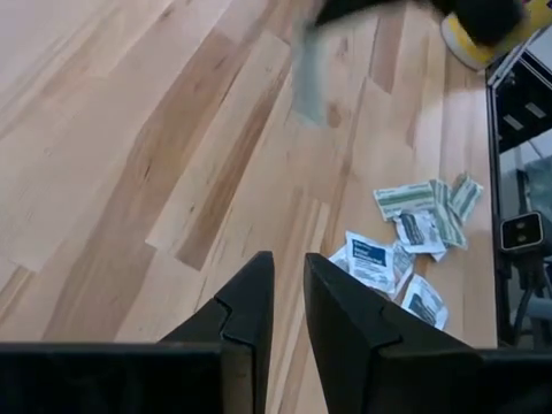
Q: In this picture, how far from the camera is the spot at pixel (322, 311)? Answer in millimeters. Answer in a sentence.
A: I'd estimate 86 millimeters.
Q: Is the spot at pixel (240, 296) or the spot at pixel (312, 390) the nearer one? Answer in a sentence.
A: The spot at pixel (240, 296) is the nearer one.
Q: Which is farther out, the spot at pixel (97, 167) or the spot at pixel (413, 213)? Answer in a sentence.
A: I think the spot at pixel (413, 213).
Q: ok so the spot at pixel (319, 319) and the spot at pixel (37, 124), which one is further away from the camera in this shot
Answer in a sentence.
A: The spot at pixel (37, 124) lies farther out.
